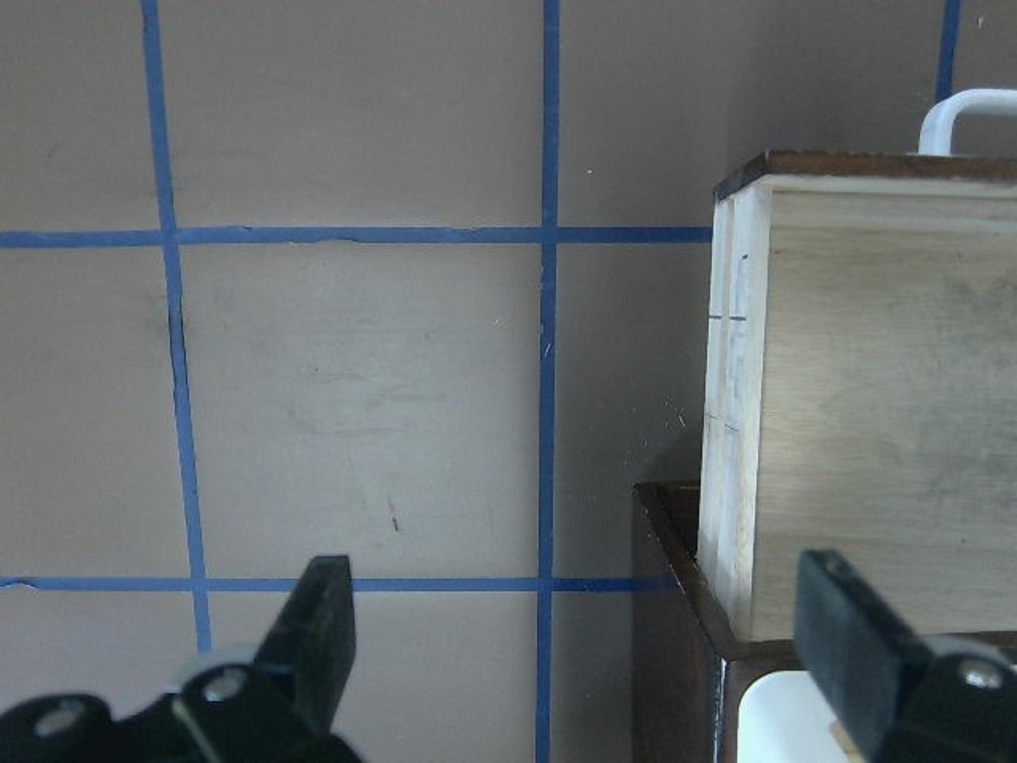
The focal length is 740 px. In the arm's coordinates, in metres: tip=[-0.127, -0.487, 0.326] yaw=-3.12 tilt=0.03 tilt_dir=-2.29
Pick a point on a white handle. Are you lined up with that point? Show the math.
White handle: pixel (990, 102)
Going straight down, the gripper lands at: (540, 346)
Error right in the picture ~ 0.192 m
Error up in the picture ~ 0.124 m
Picture right, in the arm's axes = (cos(yaw), sin(yaw)) = (cos(-3.12), sin(-3.12)) = (-1.000, -0.022)
Picture up, in the arm's axes = (-sin(yaw), cos(yaw)) = (0.022, -1.000)
Move = error right * picture right + error up * picture up = 0.192 * (-1.000, -0.022) + 0.124 * (0.022, -1.000) = (-0.189, -0.128) m
Goal = tip + move = (-0.127, -0.487) + (-0.189, -0.128) = (-0.316, -0.615) m
Distance to move = sqrt((-0.189)**2 + (-0.128)**2) = 0.228 m
Lined up (within 0.02 m)? 0.228 >= 0.02, so no
